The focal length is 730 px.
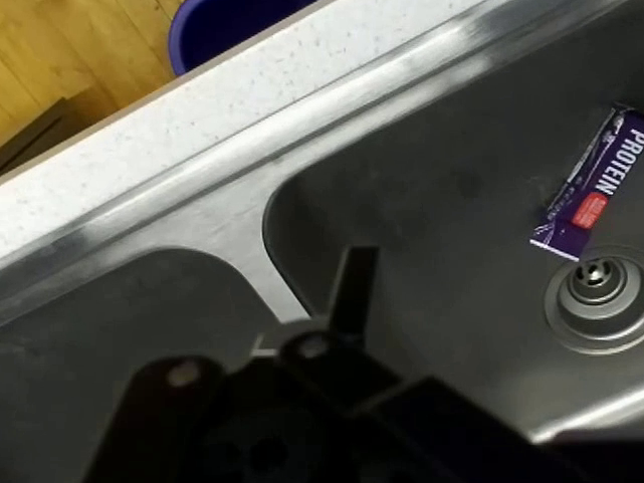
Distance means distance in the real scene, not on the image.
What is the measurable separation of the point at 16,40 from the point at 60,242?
92.7cm

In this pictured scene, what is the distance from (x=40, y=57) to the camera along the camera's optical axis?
1304 mm

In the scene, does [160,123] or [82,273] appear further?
[82,273]

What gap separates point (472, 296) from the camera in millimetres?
651

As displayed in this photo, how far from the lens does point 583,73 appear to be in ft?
1.76

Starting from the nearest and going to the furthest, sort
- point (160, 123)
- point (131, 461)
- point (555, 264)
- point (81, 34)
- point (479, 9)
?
point (131, 461) < point (479, 9) < point (160, 123) < point (555, 264) < point (81, 34)

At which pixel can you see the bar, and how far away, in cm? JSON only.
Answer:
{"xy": [603, 181], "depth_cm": 56.2}

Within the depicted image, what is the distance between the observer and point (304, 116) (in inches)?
17.45

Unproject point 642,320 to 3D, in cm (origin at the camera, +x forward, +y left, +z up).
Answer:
(65.2, -29.7, -7.5)

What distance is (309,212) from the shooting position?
1.917 feet

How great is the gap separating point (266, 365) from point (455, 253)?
0.52 metres

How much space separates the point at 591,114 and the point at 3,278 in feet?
1.43

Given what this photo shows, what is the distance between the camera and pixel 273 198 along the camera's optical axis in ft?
1.57

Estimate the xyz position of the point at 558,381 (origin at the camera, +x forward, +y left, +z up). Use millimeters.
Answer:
(692, -227, -135)

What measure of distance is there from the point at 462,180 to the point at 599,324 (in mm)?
209

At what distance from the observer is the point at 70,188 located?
482 millimetres

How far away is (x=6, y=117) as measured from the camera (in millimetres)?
1359

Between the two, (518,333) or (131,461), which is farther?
(518,333)
